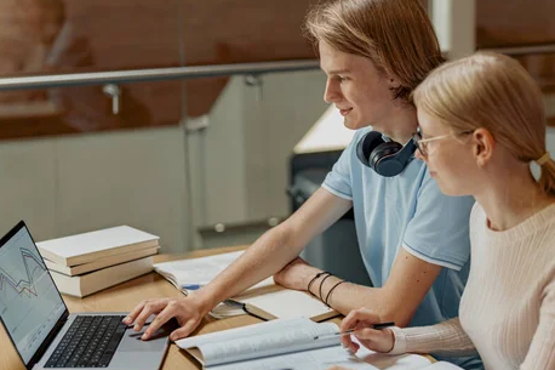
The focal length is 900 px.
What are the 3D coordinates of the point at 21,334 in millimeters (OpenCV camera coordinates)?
(-439, 255, 1554)

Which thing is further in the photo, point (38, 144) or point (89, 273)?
point (38, 144)

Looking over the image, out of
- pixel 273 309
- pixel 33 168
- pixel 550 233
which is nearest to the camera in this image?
pixel 550 233

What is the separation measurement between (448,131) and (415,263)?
0.41m

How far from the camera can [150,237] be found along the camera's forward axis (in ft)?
6.89

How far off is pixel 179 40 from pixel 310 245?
3.58 ft

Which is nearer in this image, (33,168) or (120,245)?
(120,245)

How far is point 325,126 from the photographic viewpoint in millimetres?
3884

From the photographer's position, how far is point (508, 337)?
1.39 m

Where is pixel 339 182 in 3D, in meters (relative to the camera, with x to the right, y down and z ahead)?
(0.14, -0.01, 2.06)

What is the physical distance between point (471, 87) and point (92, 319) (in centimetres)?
88

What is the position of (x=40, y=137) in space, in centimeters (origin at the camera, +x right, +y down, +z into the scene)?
(-92, -18, 353)

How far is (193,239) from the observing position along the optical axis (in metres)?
3.80

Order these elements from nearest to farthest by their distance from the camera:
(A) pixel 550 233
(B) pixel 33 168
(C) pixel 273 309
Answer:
(A) pixel 550 233 → (C) pixel 273 309 → (B) pixel 33 168

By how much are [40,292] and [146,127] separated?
2041mm

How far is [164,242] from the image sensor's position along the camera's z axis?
12.2ft

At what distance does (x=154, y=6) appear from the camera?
3649mm

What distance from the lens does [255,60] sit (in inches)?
150

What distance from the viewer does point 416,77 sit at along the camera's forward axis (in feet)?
5.95

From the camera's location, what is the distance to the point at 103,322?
1.76 meters

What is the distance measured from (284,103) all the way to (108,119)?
0.72 m

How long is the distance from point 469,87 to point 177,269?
0.95 meters

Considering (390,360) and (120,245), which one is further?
(120,245)
